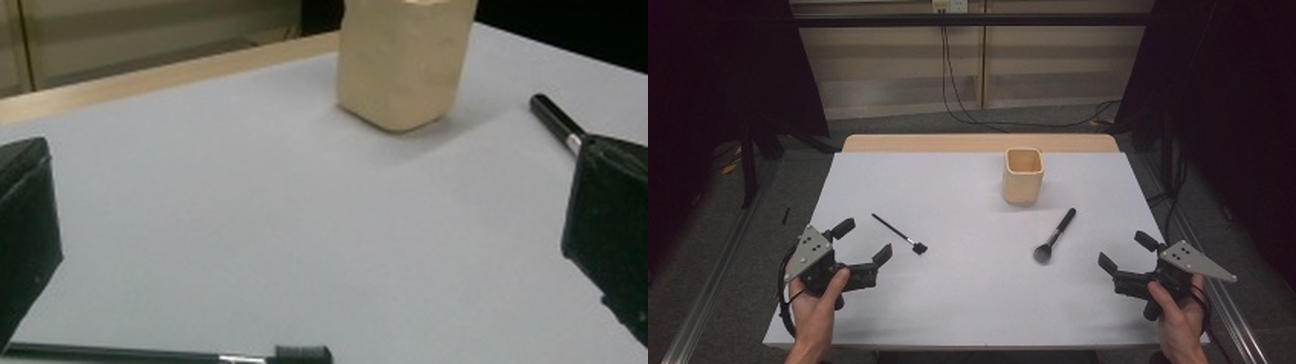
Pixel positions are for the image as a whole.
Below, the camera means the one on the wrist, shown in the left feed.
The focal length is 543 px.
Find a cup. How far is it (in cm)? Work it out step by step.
Position in the image: (407, 48)
Opposite edges: (339, 40), (461, 64)
Size in pixels = √((461 - 339)² + (64 - 40)²) = 124 px
Real size ≈ 9.7 cm
Distance = focal length × real size / size in pixels = 543 × 9.7 / 124 = 42.5 cm
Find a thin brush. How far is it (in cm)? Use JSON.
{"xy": [170, 357], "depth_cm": 23.6}
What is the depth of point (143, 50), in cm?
173.0
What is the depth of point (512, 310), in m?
0.271
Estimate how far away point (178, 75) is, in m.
0.572
